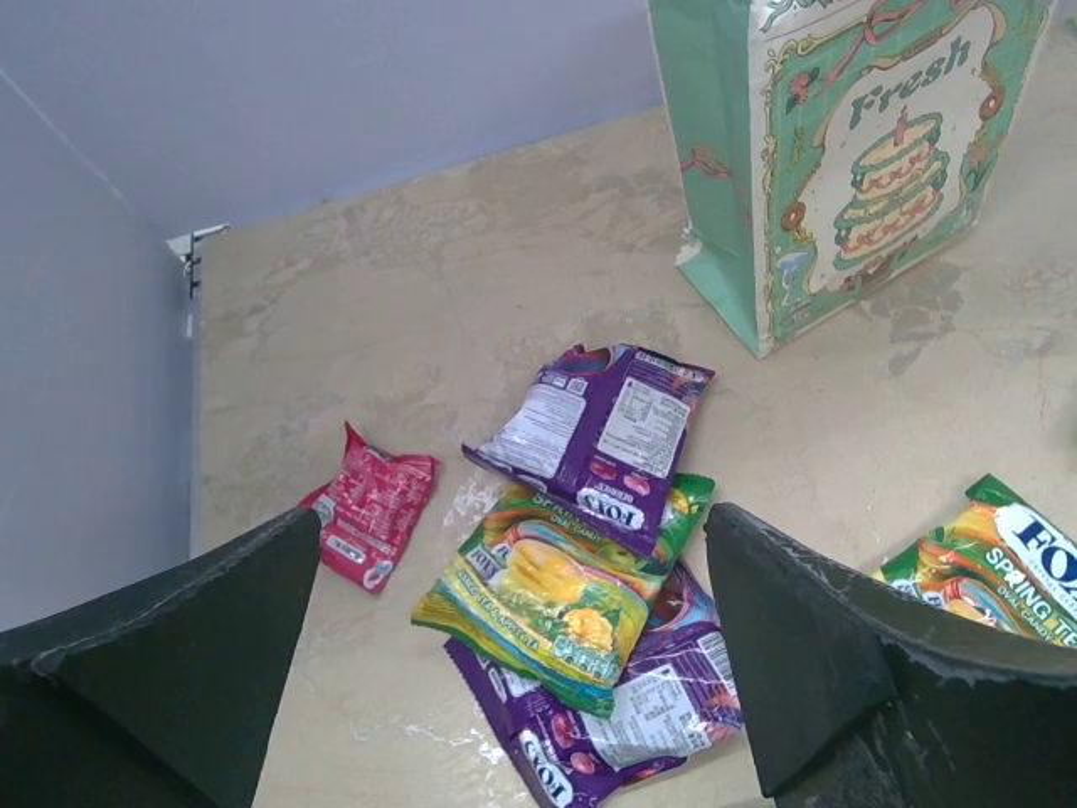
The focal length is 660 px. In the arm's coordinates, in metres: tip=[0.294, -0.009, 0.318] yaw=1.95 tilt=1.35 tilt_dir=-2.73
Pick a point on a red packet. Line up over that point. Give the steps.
Red packet: pixel (367, 509)
Spot straight below the gripper: (594, 672)
Gap right in the image ~ -0.160 m
Gap up in the image ~ 0.120 m
Image right, in the arm's axes = (cos(yaw), sin(yaw)) = (cos(1.95), sin(1.95)) = (-0.370, 0.929)
Image up, in the arm's axes = (-sin(yaw), cos(yaw)) = (-0.929, -0.370)
Move = gap right * image right + gap up * image up = -0.160 * (-0.370, 0.929) + 0.120 * (-0.929, -0.370) = (-0.052, -0.193) m
Goal = tip + move = (0.294, -0.009) + (-0.052, -0.193) = (0.242, -0.202) m
Distance to move = sqrt((-0.052)**2 + (-0.193)**2) = 0.200 m
Lined up before moving (within 0.02 m)? 0.200 >= 0.02, so no
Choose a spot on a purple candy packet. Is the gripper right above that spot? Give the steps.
Purple candy packet: pixel (596, 436)
Spot straight below the gripper: (594, 672)
Gap right in the image ~ 0.008 m
Gap up in the image ~ 0.147 m
Image right, in the arm's axes = (cos(yaw), sin(yaw)) = (cos(1.95), sin(1.95)) = (-0.370, 0.929)
Image up, in the arm's axes = (-sin(yaw), cos(yaw)) = (-0.929, -0.370)
Move = gap right * image right + gap up * image up = 0.008 * (-0.370, 0.929) + 0.147 * (-0.929, -0.370) = (-0.140, -0.047) m
Goal = tip + move = (0.294, -0.009) + (-0.140, -0.047) = (0.154, -0.056) m
Distance to move = sqrt((-0.140)**2 + (-0.047)**2) = 0.148 m
Lined up (within 0.02 m)? 0.148 >= 0.02, so no
